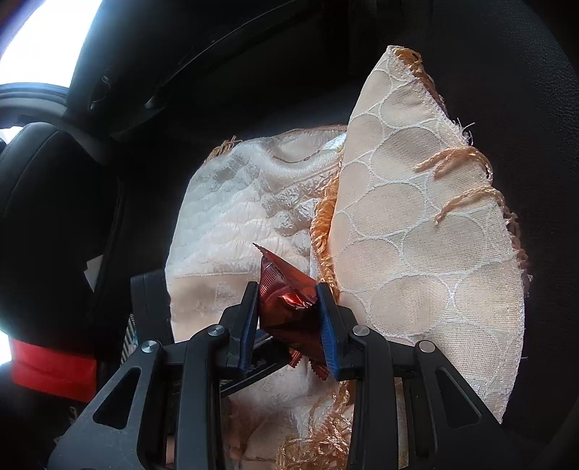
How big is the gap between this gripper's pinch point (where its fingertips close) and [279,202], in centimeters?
14.6

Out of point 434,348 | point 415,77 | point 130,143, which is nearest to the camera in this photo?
point 434,348

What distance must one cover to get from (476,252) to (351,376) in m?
0.067

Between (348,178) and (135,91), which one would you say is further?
(135,91)

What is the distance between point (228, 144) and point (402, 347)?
0.408 meters

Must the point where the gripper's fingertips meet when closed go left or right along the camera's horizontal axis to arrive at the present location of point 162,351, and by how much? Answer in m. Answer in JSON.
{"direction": "left", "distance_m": 0.047}

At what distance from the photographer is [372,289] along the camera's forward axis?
0.105 metres

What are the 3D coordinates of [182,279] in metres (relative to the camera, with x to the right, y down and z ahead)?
(-0.153, 0.063, 0.296)

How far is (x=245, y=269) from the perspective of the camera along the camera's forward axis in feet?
0.871

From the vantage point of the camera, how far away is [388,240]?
0.344 feet

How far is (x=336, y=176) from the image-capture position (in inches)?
6.88

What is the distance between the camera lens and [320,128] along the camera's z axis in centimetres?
29.2

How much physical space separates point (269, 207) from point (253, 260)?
69mm

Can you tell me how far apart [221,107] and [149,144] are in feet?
0.805

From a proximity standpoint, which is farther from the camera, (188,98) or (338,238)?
(188,98)

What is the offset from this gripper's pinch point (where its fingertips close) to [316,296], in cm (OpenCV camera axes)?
(1.4, -0.7, -2.2)

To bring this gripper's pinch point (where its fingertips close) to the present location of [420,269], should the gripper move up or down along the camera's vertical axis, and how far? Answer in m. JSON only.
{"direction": "up", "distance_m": 0.021}

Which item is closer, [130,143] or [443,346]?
[443,346]

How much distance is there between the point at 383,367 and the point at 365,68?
1.148 feet

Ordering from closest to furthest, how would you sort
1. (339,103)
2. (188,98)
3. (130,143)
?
(339,103) < (188,98) < (130,143)

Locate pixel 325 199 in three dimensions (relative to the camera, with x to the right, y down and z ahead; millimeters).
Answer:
(29, -27, 162)

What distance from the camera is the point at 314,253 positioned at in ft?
0.488

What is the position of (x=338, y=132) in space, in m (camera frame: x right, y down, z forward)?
(0.072, -0.143, 0.279)

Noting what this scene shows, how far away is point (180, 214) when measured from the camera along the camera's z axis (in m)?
0.401

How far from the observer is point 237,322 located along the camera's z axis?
0.083 m

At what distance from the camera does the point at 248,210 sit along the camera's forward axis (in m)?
0.302

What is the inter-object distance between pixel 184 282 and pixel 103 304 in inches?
12.38
